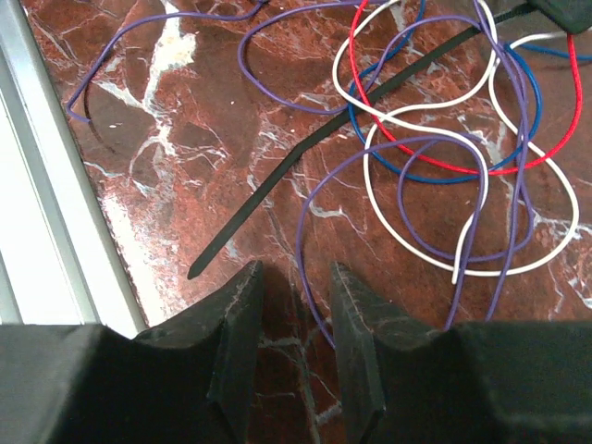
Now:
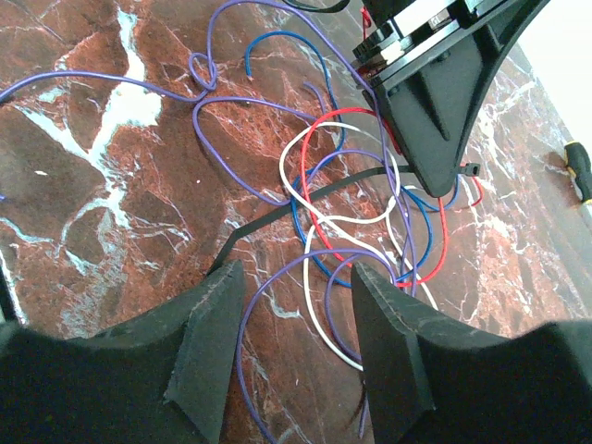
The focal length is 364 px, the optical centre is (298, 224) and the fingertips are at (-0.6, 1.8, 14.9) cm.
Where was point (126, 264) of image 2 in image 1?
[175, 184]
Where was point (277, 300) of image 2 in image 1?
[315, 200]
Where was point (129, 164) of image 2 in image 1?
[173, 102]
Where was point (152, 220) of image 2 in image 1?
[193, 145]
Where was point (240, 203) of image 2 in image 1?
[275, 113]
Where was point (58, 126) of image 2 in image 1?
[120, 87]
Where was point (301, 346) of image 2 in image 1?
[343, 243]
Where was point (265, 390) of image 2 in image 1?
[302, 283]
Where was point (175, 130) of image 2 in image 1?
[209, 61]
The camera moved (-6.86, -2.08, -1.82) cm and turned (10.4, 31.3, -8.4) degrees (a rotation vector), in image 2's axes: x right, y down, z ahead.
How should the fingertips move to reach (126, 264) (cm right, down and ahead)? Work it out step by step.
Same point in image 1: (175, 184)
Lens distortion: small
With the camera's turn undone = (175, 184) rotated by (-10.4, -31.3, 8.4) degrees = (-124, 204)
Parallax in x = -124 − 126 = -250 px
Pixels from centre = -124 − 298 = -422 px
Depth = (focal length × move right − pixels from centre × move ahead) ÷ parallax = (364 × (-6.86) − (-422) × (-1.82)) ÷ (-250) = (-2497.04 − 768.04) ÷ (-250) = -3265.08 ÷ (-250) = 13.1 cm
Right of the camera = (x − centre x) × depth ÷ focal length = (126 − 298) × 13.1 ÷ 364 = -6.2 cm
Down from the camera = (y − centre y) × depth ÷ focal length = (264 − 224) × 13.1 ÷ 364 = 1.4 cm
Offset = (right, down, depth) − fingertips = (-6.2, 1.4, 13.1) − (-0.6, 1.8, 14.9) = (-5.6, -0.4, -1.8) cm
Between the fingers? no
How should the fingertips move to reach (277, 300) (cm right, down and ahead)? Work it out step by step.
Same point in image 1: (315, 200)
Lens distortion: small
With the camera's turn undone = (315, 200) rotated by (-10.4, -31.3, 8.4) degrees = (98, 256)
Parallax in x = 98 − 277 = -179 px
Pixels from centre = 98 − 298 = -200 px
Depth = (focal length × move right − pixels from centre × move ahead) ÷ parallax = (364 × (-6.86) − (-200) × (-1.82)) ÷ (-179) = (-2497.04 − 364) ÷ (-179) = -2861.04 ÷ (-179) = 16.0 cm
Right of the camera = (x − centre x) × depth ÷ focal length = (277 − 298) × 16.0 ÷ 364 = -0.9 cm
Down from the camera = (y − centre y) × depth ÷ focal length = (300 − 224) × 16.0 ÷ 364 = 3.3 cm
Offset = (right, down, depth) − fingertips = (-0.9, 3.3, 16.0) − (-0.6, 1.8, 14.9) = (-0.3, 1.5, 1.1) cm
Between the fingers? no
